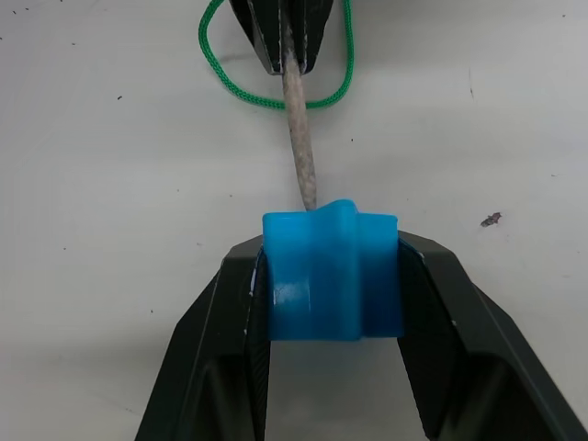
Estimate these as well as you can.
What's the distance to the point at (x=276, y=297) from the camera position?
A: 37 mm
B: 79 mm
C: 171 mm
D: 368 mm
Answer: B
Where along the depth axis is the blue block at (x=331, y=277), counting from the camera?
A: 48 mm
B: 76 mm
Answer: B
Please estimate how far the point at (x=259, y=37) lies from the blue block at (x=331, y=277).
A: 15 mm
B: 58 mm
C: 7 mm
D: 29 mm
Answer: B
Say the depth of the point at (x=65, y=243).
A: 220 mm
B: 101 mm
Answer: B
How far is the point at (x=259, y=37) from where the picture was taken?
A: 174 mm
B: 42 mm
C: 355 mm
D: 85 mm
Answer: D
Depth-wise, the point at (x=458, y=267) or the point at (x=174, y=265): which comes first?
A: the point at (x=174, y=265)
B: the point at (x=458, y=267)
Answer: B
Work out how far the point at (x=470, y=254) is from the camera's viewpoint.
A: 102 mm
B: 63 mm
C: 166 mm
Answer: A
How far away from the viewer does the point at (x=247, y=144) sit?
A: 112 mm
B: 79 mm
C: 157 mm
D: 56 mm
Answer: A
